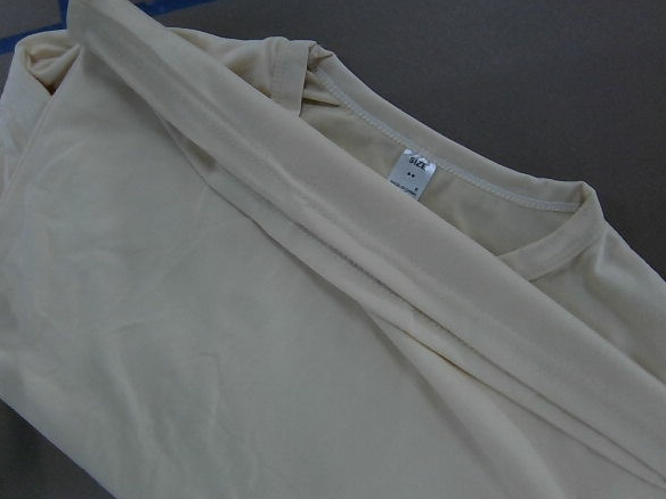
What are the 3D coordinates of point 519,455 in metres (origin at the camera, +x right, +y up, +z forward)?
(0.099, -0.109, 0.280)

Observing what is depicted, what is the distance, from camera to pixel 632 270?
271 mm

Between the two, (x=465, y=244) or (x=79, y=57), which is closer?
(x=465, y=244)

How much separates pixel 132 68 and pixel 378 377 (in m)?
0.23

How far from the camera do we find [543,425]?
28.1cm

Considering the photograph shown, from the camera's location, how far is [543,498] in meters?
0.28

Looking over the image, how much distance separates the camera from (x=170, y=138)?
30.9 centimetres

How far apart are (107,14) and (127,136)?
0.07 m

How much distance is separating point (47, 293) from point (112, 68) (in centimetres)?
14.3

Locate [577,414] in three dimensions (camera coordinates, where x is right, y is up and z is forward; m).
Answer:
(0.128, -0.086, 0.275)

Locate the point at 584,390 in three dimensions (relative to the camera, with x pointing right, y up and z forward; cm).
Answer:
(12.9, -7.2, 27.1)

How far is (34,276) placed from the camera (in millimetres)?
327

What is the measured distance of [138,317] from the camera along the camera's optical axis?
1.038 feet

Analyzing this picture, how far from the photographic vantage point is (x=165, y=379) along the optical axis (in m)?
0.31

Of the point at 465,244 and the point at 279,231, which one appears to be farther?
the point at 279,231

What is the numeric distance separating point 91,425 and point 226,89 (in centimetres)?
21.6

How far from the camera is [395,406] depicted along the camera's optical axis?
292 millimetres

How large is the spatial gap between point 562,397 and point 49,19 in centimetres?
36.8

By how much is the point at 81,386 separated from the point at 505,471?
0.824 feet

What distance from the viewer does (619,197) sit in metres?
0.27

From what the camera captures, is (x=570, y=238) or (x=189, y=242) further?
(x=189, y=242)
